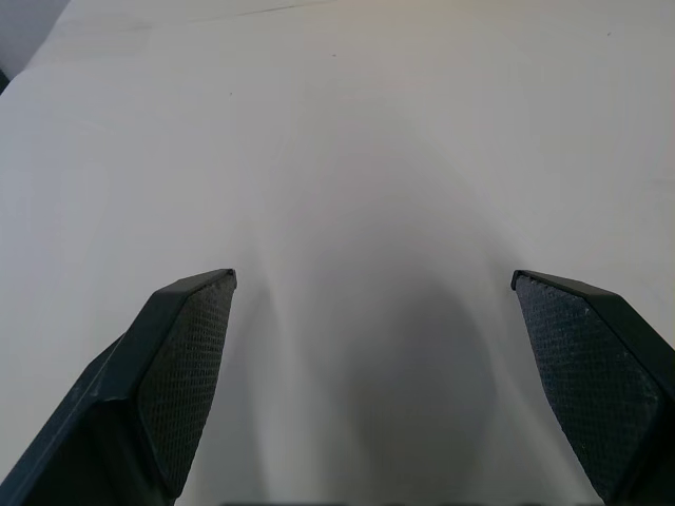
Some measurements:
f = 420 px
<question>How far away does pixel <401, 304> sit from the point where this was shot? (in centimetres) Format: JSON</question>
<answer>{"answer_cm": 11.8}</answer>
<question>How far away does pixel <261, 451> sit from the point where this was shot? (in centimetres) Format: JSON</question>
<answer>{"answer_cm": 9.6}</answer>
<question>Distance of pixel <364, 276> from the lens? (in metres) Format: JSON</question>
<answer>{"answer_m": 0.124}</answer>
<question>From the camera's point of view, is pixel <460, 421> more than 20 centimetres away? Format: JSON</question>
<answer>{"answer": false}</answer>
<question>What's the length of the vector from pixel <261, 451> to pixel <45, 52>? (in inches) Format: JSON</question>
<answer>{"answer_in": 10.7}</answer>
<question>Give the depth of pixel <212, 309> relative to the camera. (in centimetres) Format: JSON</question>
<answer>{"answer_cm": 8.7}</answer>
